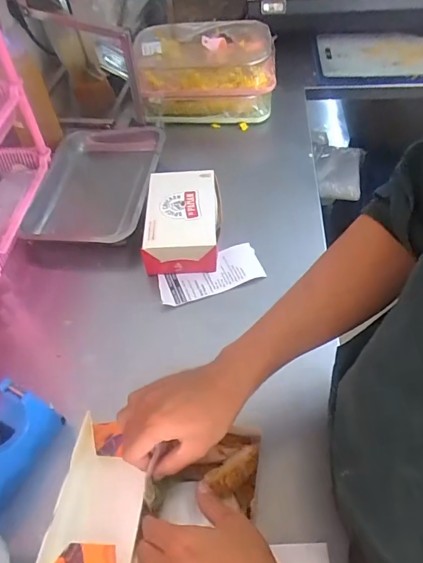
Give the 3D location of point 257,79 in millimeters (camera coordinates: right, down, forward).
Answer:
(90, -399, 860)

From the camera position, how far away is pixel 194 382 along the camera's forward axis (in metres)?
0.415

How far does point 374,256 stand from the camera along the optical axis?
393 mm

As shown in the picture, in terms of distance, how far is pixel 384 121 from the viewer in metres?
1.315

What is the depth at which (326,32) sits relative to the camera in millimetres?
1065

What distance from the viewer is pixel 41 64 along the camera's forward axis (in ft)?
3.384

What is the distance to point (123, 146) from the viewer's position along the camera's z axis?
0.885m

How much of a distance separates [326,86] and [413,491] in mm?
958

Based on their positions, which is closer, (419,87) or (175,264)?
(175,264)

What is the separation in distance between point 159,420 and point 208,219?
364 mm

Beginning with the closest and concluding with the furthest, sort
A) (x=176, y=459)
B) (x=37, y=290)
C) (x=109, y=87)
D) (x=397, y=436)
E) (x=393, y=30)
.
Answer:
(x=397, y=436), (x=176, y=459), (x=37, y=290), (x=109, y=87), (x=393, y=30)

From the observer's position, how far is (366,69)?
3.479 ft

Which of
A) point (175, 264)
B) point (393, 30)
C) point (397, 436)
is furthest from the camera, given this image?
point (393, 30)

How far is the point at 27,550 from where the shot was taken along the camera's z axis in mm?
492

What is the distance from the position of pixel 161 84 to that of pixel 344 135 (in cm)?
81.9

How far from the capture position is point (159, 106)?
91.2 centimetres

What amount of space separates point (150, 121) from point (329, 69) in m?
0.458

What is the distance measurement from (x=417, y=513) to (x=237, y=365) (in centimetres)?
19.3

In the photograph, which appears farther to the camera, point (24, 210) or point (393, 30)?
point (393, 30)

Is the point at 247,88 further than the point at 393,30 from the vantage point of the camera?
No

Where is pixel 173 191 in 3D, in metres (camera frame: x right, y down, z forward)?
(-0.062, -0.146, 0.705)

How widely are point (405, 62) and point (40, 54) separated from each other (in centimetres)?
88.5

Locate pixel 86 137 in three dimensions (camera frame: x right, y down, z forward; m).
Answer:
(-0.254, -0.292, 0.883)
